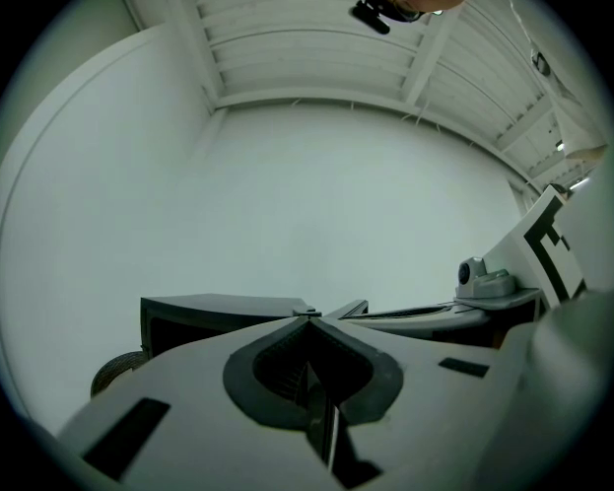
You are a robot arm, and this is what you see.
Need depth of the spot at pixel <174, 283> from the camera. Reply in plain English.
In this image, the depth of the spot at pixel <174, 283> is roughly 0.741 m.

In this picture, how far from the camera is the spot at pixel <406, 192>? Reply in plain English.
The camera is separated from the spot at pixel <406, 192> by 1.000 m.

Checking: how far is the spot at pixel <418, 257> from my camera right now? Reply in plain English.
Seen from the camera, the spot at pixel <418, 257> lies at a depth of 0.882 m.

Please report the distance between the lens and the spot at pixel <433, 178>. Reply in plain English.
The distance between the camera and the spot at pixel <433, 178> comes out to 1.070 m.

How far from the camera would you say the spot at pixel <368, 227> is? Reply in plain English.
In camera coordinates, the spot at pixel <368, 227> has a depth of 0.913 m.

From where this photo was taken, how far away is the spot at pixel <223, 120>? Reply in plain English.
The spot at pixel <223, 120> lies at roughly 1.104 m from the camera.

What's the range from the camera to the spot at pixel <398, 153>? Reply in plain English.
The camera sees the spot at pixel <398, 153> at a depth of 1.107 m.

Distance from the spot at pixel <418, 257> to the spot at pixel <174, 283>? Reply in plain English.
The vector from the spot at pixel <174, 283> to the spot at pixel <418, 257> has a length of 1.614 m.

